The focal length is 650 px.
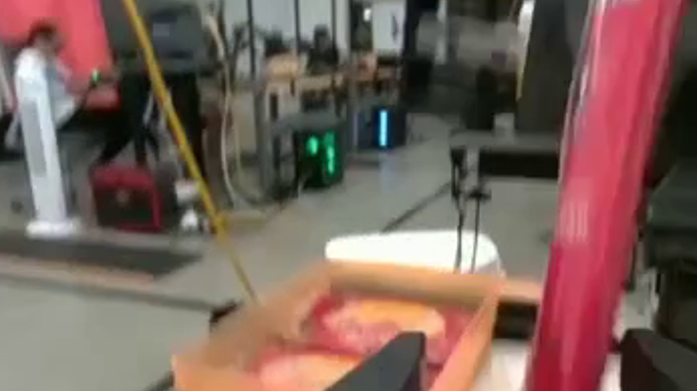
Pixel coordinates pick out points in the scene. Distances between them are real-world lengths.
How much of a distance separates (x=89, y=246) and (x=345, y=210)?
1.59m

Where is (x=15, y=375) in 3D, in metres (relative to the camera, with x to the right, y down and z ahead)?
(-1.167, 0.649, 2.492)

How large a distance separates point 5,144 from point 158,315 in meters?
3.54

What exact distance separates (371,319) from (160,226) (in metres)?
3.69

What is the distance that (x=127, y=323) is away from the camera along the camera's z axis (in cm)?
292.0

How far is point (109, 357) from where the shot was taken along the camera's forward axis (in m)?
2.60

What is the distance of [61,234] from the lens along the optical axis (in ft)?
14.11

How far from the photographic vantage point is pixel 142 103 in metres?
4.50

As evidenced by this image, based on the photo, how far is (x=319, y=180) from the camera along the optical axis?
5.44 meters

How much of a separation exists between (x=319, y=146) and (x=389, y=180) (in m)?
0.63

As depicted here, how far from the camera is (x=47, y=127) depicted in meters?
4.25

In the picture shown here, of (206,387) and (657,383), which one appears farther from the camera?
(206,387)

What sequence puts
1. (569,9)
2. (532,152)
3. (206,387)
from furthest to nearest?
(532,152) → (206,387) → (569,9)

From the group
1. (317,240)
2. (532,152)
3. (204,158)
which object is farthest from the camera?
(204,158)

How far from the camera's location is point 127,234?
4236 mm

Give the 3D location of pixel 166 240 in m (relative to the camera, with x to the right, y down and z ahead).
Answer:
(-1.054, 0.280, 4.095)

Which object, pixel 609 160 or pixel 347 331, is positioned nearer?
pixel 609 160

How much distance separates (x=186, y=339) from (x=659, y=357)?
9.134 feet

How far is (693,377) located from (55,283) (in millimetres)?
3695

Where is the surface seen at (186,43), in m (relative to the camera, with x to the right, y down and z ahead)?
(-1.079, -1.029, 4.850)

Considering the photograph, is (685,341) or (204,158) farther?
(204,158)

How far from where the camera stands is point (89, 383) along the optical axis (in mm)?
2406

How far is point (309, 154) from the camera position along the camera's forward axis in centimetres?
542.1
